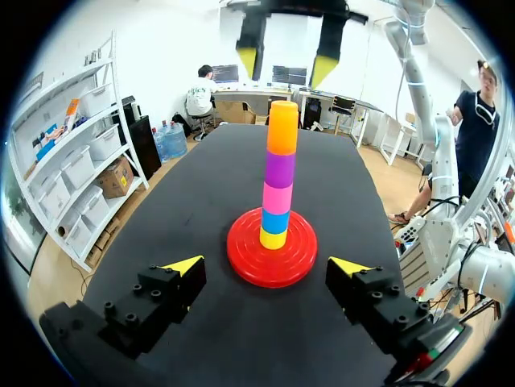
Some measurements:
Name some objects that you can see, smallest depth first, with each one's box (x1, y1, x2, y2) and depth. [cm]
1. orange cup: [267, 101, 299, 156]; 16.6 cm
2. red round plate: [227, 207, 317, 288]; 26.4 cm
3. brown cardboard box: [216, 101, 256, 124]; 167.0 cm
4. office chair: [329, 96, 356, 135]; 195.0 cm
5. computer monitor: [272, 65, 307, 85]; 226.1 cm
6. computer monitor: [212, 64, 239, 83]; 234.5 cm

